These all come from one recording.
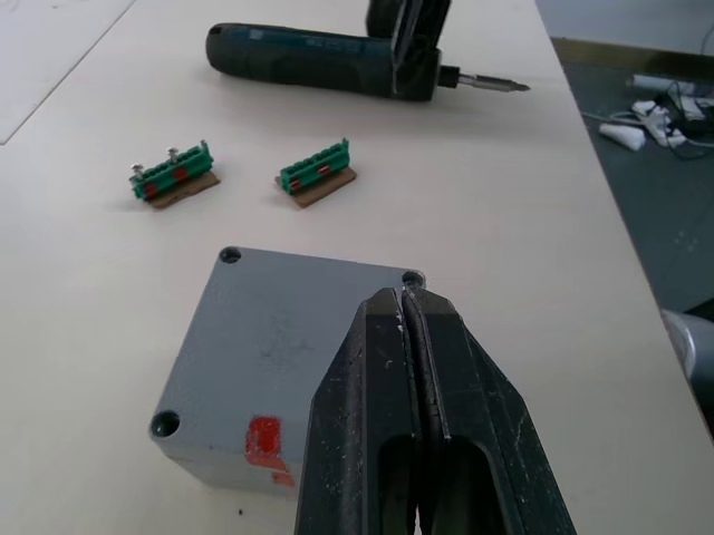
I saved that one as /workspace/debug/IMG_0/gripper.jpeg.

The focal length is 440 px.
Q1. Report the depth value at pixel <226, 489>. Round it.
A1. About 15 cm.

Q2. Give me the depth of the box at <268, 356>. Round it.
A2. About 13 cm.

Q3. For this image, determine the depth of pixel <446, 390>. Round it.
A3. About 6 cm.

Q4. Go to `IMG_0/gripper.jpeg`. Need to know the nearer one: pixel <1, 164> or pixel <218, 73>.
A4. Pixel <1, 164>.

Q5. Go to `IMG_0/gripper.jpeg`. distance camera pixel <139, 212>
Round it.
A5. About 24 cm.

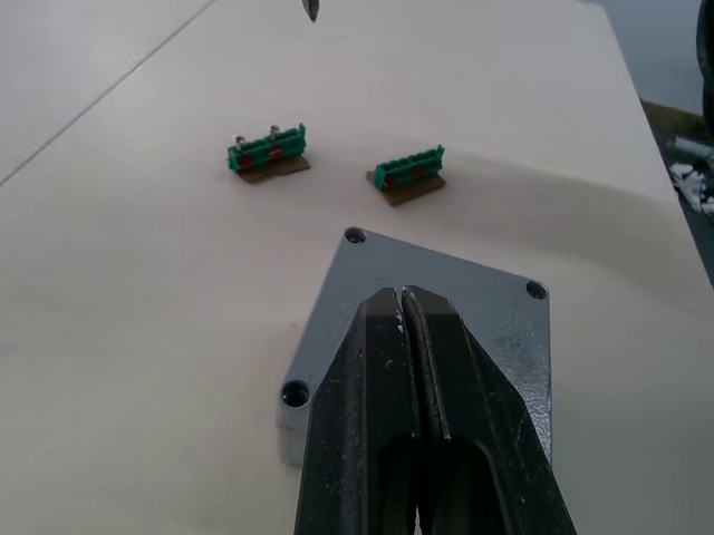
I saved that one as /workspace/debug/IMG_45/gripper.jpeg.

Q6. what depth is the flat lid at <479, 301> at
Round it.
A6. About 14 cm.

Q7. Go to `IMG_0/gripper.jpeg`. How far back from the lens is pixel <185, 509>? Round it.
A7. About 15 cm.

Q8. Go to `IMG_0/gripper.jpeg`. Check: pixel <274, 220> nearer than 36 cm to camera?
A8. Yes.

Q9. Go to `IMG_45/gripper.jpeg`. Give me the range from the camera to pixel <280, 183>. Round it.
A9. About 24 cm.

